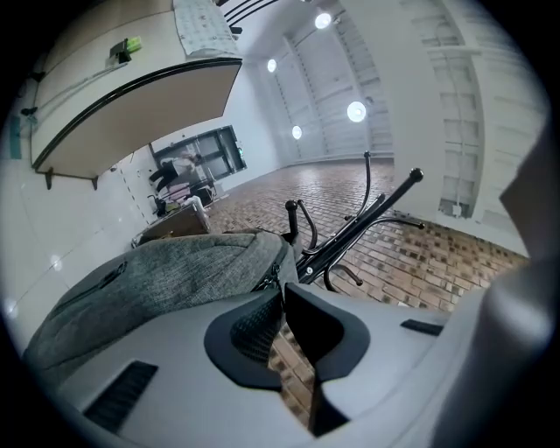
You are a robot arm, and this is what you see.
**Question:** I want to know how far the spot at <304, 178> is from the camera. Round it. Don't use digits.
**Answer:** Two hundred sixty-nine centimetres

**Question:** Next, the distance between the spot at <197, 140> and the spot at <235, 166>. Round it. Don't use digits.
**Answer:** One hundred fifty-nine centimetres

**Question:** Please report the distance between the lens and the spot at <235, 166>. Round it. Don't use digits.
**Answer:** Four hundred thirty-five centimetres

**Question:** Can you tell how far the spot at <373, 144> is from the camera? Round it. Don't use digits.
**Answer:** Two hundred ninety-seven centimetres

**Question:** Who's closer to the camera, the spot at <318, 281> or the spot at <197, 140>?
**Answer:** The spot at <318, 281>

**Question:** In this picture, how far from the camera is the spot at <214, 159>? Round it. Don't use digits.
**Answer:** Three hundred ninety-three centimetres

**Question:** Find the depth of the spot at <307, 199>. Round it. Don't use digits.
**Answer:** One hundred seventy centimetres

